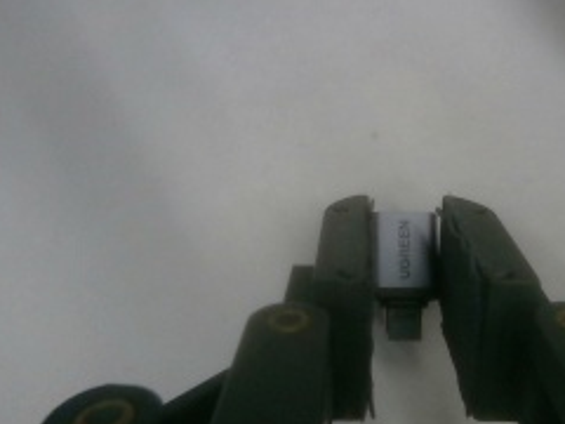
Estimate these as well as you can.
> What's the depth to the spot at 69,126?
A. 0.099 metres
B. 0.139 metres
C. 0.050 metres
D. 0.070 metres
B. 0.139 metres
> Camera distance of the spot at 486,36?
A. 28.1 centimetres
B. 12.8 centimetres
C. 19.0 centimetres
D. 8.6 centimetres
B. 12.8 centimetres
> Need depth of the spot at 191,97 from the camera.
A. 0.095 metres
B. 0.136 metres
B. 0.136 metres
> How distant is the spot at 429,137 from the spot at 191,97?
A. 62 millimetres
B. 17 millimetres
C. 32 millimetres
A. 62 millimetres
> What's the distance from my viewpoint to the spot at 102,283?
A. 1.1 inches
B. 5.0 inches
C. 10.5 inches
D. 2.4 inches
B. 5.0 inches
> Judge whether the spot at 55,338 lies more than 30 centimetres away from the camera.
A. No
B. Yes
A. No
